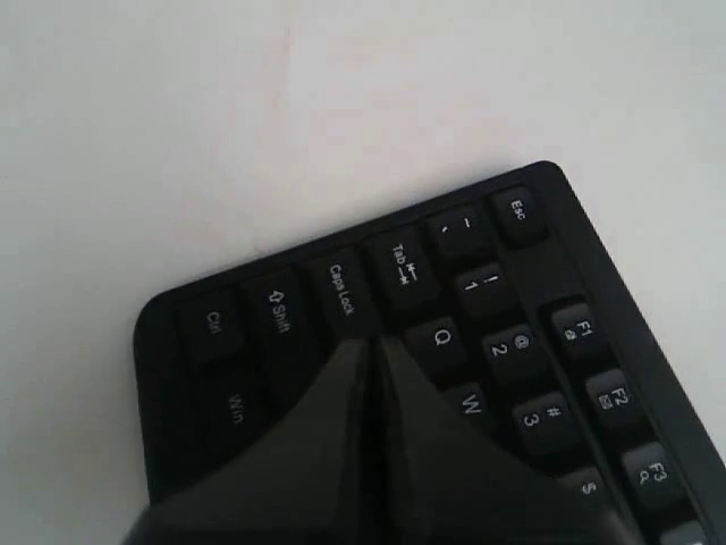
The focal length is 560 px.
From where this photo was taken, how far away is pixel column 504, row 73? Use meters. roughly 0.213m
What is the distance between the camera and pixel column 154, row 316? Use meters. roughly 0.166m
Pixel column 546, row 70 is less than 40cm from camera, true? yes
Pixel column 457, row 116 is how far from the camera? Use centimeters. roughly 20.6cm
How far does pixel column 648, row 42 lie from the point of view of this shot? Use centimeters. roughly 21.6cm
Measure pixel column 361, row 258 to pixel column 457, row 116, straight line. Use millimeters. roughly 75mm
